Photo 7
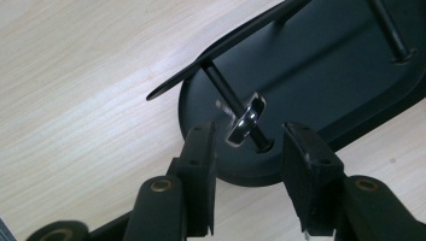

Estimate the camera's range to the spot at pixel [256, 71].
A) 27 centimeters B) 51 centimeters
A) 27 centimeters
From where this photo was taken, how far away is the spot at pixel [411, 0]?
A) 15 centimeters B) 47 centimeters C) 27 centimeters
C) 27 centimeters
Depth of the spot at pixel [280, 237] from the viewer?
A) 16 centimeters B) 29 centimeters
B) 29 centimeters
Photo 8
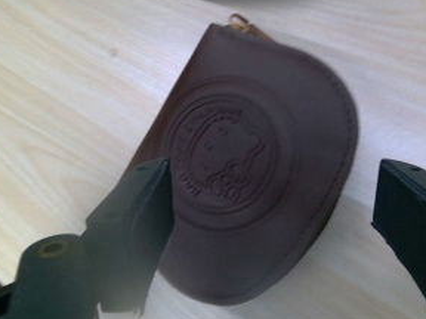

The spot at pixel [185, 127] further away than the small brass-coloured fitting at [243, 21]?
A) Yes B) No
B) No
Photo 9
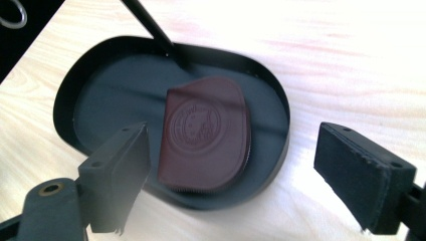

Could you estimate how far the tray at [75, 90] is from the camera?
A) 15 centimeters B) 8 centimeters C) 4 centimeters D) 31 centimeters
D) 31 centimeters
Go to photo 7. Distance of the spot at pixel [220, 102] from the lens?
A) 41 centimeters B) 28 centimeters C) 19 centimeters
B) 28 centimeters
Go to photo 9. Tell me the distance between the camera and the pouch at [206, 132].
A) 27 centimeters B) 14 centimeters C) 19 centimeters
C) 19 centimeters
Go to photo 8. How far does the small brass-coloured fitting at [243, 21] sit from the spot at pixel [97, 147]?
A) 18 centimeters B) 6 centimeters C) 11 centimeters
C) 11 centimeters
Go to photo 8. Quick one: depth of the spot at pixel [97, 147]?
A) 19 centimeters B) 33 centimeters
A) 19 centimeters
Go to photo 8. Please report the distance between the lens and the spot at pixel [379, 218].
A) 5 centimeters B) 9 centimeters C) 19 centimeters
B) 9 centimeters
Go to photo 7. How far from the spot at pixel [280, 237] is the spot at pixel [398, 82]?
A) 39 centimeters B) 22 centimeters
B) 22 centimeters
